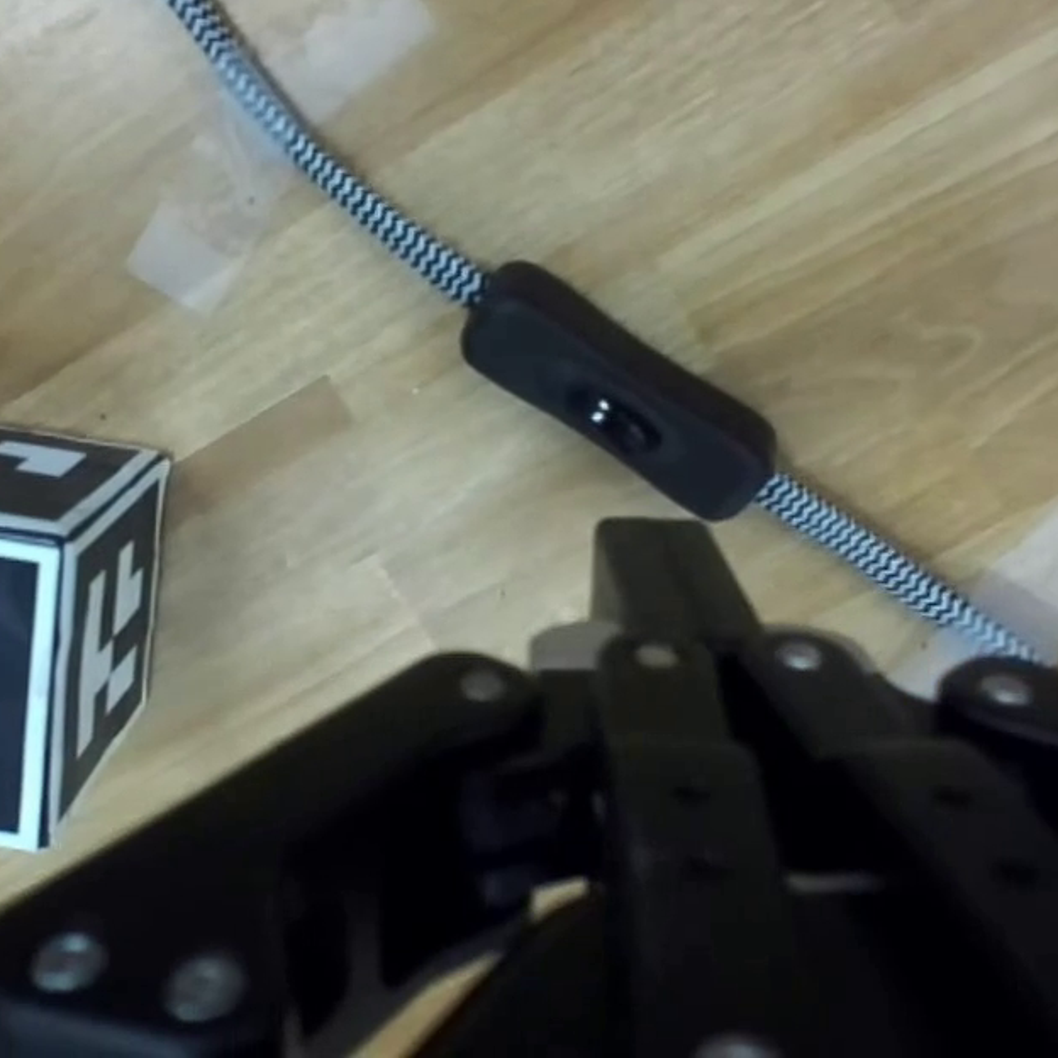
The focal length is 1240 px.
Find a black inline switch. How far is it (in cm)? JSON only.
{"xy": [548, 348], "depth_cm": 20.9}
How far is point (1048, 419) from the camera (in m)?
0.223
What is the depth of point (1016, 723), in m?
0.114
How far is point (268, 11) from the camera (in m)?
0.215
